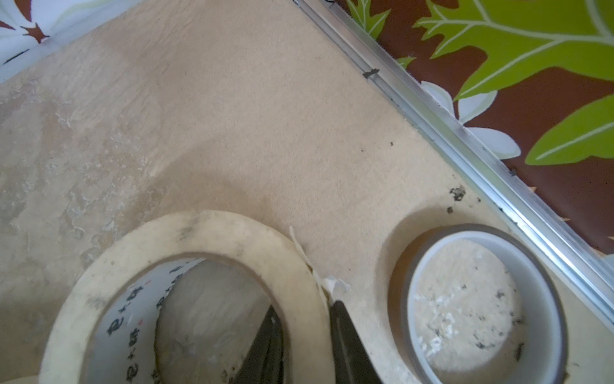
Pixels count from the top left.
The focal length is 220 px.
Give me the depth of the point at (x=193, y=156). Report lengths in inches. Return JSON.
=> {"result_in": 5.4}
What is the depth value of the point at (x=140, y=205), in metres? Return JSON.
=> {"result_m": 0.129}
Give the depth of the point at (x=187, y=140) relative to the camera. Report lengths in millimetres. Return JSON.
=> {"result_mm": 140}
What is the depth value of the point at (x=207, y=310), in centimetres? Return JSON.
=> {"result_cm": 12.0}
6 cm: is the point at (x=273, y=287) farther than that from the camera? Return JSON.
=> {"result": true}
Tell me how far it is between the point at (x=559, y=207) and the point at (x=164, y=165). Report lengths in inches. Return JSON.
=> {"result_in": 12.6}
